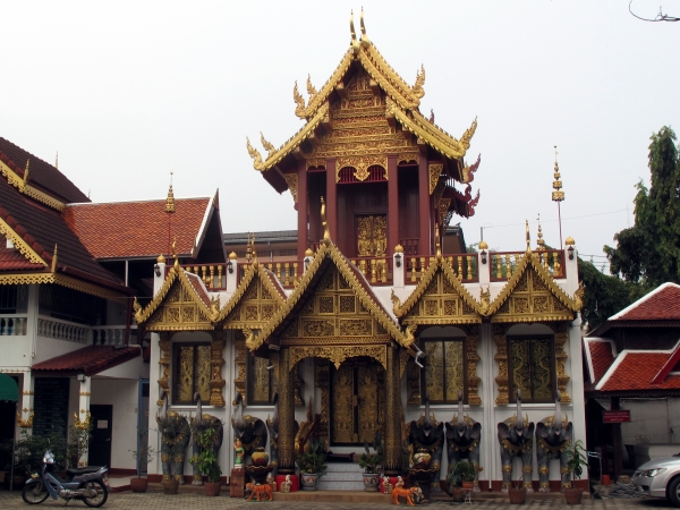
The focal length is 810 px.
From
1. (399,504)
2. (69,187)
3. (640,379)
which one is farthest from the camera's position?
(69,187)

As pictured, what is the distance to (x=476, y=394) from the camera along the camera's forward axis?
16562 mm

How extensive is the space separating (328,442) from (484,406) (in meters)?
3.38

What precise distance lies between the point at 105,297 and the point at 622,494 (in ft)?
41.3

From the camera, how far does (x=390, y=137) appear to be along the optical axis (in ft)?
63.9

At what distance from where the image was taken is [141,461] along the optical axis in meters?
18.8

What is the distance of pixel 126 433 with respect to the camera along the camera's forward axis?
65.6 ft

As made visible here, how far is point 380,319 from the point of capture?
48.8ft

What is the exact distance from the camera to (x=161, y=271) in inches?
725

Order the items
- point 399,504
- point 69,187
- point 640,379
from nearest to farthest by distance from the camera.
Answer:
point 399,504, point 640,379, point 69,187

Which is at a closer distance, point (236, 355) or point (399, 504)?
point (399, 504)

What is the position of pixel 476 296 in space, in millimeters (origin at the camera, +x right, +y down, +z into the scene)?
(2847, 862, 16875)

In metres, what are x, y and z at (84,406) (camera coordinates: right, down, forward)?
(-5.57, 3.30, 17.64)

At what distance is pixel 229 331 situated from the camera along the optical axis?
17.9 meters

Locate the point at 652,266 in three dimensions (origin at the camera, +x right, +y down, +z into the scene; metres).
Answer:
(11.99, 0.46, 31.09)

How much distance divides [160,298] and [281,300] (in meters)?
2.89

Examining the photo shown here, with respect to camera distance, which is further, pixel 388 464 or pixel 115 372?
pixel 115 372

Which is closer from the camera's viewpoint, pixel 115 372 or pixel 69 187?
pixel 115 372

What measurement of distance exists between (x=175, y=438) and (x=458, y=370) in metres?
6.20

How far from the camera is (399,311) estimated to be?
52.8ft

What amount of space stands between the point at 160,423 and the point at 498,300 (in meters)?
7.58

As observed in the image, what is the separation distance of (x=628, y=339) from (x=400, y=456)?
7.15m

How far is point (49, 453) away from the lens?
47.0 feet
